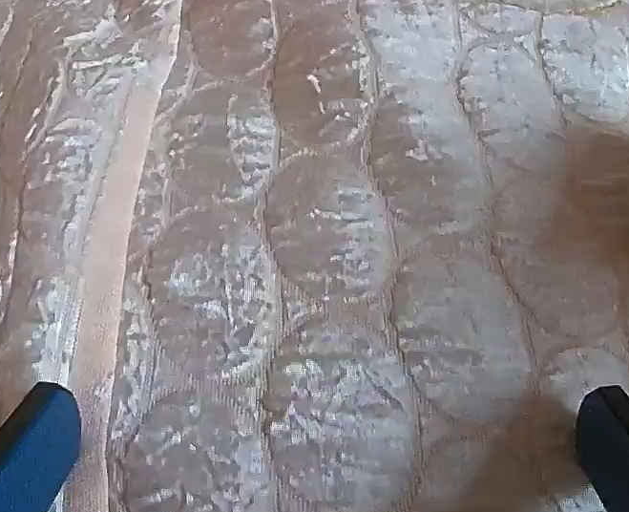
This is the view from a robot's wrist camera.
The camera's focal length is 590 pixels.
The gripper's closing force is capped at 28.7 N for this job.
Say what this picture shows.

It shows a close view of a shiny, pinkish-beige quilted fabric with two blue and black gripper fingers at the bottom corners.

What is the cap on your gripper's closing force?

28.7 N

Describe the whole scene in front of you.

A shiny, pinkish-brown fabric stitched in rounded shapes and wavy lines fills the view, with a smooth pale pink strip running down the left side. Bright glints show on its wrinkles, and darker shadows fall on the right. Two gripper fingers, blue and black, reach in from the bottom corners.

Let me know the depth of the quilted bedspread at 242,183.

0.13 metres

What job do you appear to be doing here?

I may be about to handle or smooth the shiny fabric below my gripper, though the exact task isn't clear.

